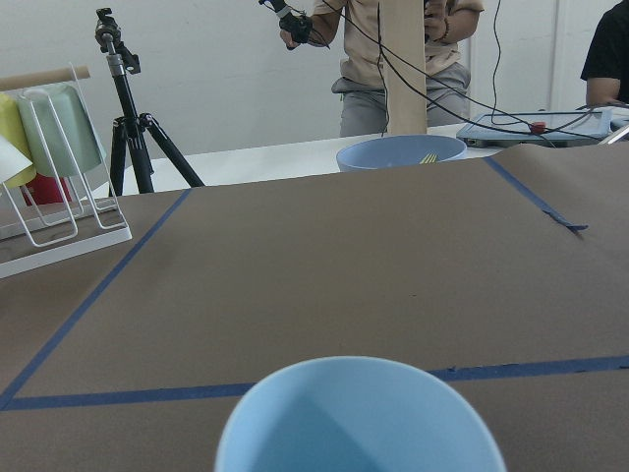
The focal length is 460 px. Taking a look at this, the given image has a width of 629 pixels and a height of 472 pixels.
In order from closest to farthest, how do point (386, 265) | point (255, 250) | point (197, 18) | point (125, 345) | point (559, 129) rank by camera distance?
point (125, 345), point (386, 265), point (255, 250), point (559, 129), point (197, 18)

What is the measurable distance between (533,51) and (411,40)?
1558 millimetres

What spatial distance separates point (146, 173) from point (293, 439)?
0.652 metres

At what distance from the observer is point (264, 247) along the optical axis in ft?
1.421

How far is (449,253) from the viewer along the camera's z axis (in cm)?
37.8

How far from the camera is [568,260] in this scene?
34.3cm

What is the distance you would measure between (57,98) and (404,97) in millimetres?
860

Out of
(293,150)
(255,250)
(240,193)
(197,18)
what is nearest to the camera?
(255,250)

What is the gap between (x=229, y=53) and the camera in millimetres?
2299

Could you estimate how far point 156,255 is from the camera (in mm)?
447

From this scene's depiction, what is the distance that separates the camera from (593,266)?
33.1cm

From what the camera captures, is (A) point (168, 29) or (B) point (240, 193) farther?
(A) point (168, 29)

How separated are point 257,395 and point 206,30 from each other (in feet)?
7.874

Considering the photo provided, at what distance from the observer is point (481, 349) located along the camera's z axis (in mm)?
267

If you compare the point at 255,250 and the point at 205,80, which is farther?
the point at 205,80

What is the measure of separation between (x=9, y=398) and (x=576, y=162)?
0.589m

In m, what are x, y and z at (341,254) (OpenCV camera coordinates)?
(0.023, 0.014, 0.400)

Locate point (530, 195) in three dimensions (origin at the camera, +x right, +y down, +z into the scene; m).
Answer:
(0.219, -0.044, 0.466)

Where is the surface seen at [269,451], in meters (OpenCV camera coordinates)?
(-0.017, 0.082, 0.176)

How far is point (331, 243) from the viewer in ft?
1.383

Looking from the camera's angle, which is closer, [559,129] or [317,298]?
[317,298]

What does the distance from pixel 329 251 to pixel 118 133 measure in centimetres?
54.1

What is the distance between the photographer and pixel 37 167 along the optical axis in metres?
0.487
